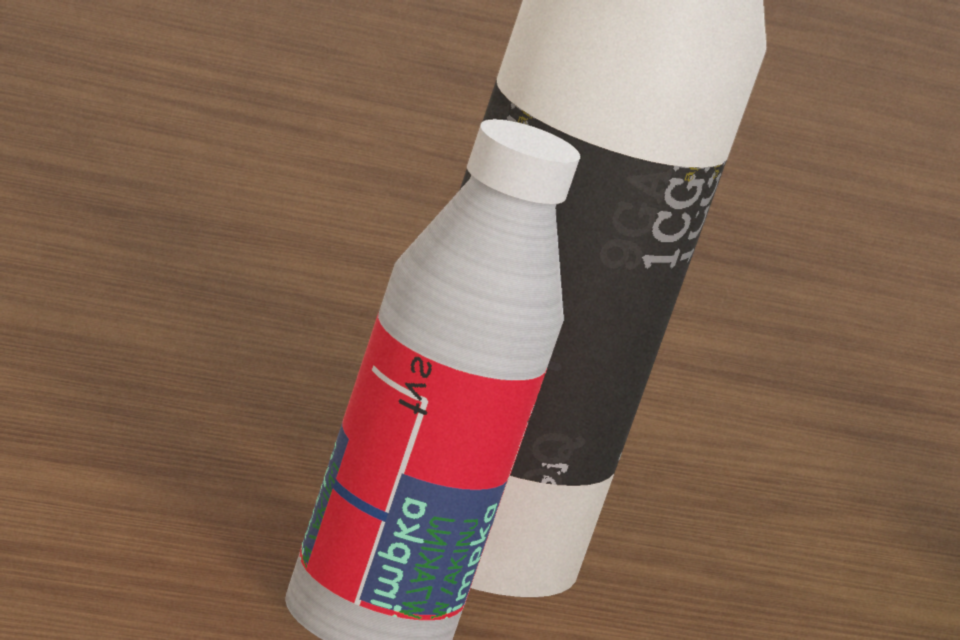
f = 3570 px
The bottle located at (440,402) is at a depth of 103 centimeters.
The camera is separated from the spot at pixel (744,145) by 172 centimeters.
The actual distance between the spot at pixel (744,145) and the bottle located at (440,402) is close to 72 centimeters.
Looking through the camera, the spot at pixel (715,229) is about 158 centimeters away.
